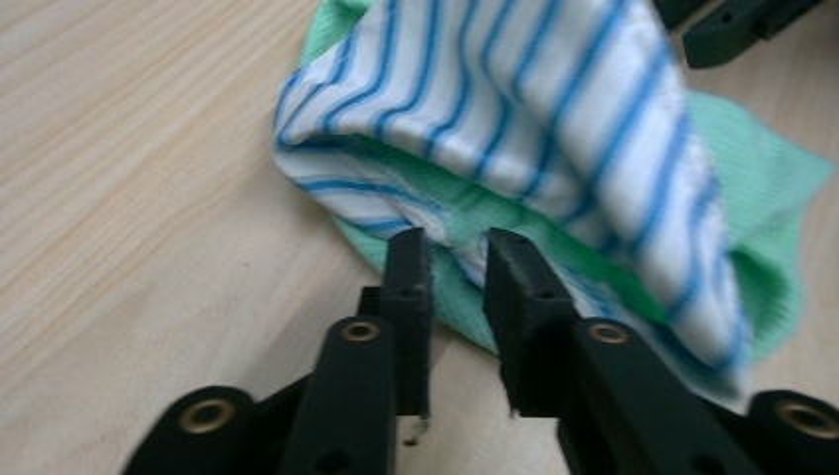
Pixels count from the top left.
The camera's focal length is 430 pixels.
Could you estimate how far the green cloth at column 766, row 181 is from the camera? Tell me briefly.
About 137 mm from the camera.

